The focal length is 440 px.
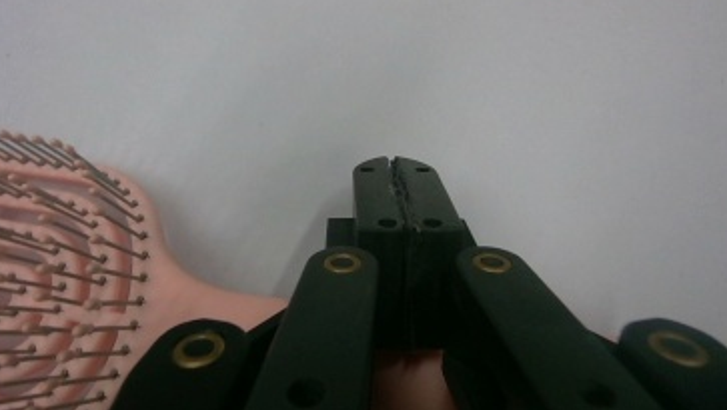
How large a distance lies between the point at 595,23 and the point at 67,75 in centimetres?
15.8

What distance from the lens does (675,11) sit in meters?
0.131

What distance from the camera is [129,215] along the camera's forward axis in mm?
96

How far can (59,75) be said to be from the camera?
0.421ft

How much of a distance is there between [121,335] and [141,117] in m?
0.065

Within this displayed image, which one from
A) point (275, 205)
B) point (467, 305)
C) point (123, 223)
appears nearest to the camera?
point (467, 305)

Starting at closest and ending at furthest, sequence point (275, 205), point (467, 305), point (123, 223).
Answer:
point (467, 305) → point (123, 223) → point (275, 205)

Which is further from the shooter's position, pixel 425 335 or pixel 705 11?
pixel 705 11

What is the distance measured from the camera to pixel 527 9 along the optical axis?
0.132m

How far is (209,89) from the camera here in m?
0.126

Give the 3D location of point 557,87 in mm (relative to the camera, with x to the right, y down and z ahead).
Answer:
(55, -34, 124)

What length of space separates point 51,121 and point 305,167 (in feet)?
0.247

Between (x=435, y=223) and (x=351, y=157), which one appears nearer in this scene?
(x=435, y=223)

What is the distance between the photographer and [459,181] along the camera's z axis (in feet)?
0.382

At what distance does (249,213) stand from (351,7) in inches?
2.78

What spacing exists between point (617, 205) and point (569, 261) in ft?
0.068

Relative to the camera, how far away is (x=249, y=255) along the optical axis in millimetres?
111

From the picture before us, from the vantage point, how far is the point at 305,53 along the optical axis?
0.129 m

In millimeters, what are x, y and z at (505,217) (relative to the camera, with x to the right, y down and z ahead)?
(37, 3, 113)

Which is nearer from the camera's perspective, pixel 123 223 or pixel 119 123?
pixel 123 223

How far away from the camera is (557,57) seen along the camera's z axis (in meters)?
0.127

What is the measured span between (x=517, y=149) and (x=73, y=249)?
0.358ft

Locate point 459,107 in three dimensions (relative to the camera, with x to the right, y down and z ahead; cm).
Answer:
(2.7, -2.8, 12.3)
